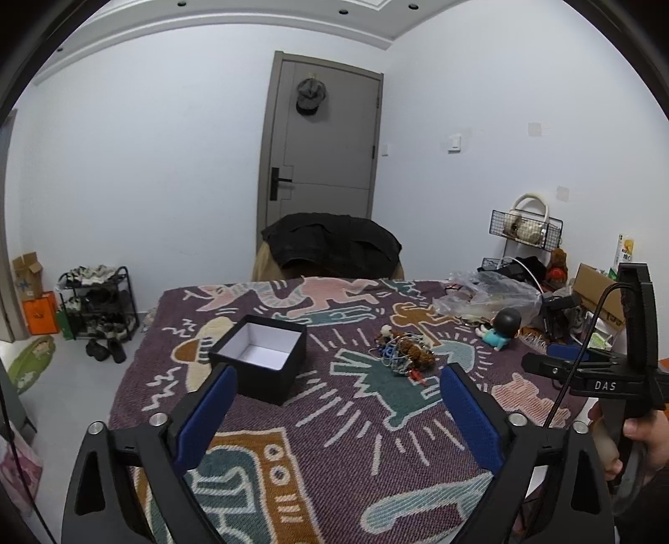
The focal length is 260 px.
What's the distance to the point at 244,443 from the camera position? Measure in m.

~0.235 m.

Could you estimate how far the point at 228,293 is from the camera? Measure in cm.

~57.6 cm.

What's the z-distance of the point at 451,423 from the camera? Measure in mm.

~285 mm.

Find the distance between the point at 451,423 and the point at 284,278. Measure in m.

~0.651 m.

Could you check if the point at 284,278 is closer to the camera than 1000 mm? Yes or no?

Yes.

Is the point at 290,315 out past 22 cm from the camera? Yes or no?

Yes.

